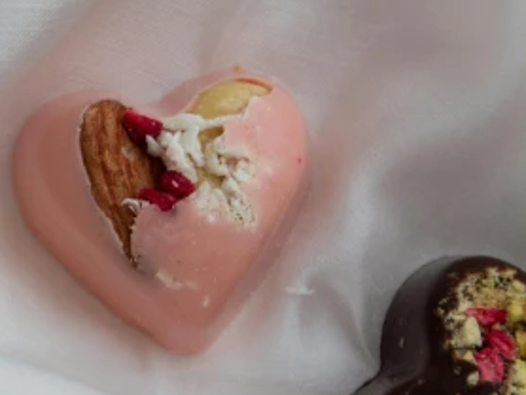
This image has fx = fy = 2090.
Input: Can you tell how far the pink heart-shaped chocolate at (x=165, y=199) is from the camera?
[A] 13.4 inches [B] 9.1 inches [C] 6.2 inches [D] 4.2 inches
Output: B
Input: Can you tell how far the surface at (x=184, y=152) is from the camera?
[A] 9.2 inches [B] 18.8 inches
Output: A
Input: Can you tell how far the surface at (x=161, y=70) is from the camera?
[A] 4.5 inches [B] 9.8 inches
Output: B
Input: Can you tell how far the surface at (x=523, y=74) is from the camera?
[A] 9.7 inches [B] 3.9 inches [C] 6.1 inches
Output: A
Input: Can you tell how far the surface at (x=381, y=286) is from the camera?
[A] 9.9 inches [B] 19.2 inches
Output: A
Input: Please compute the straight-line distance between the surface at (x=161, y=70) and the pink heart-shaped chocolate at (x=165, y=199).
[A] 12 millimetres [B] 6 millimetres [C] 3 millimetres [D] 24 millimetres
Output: D
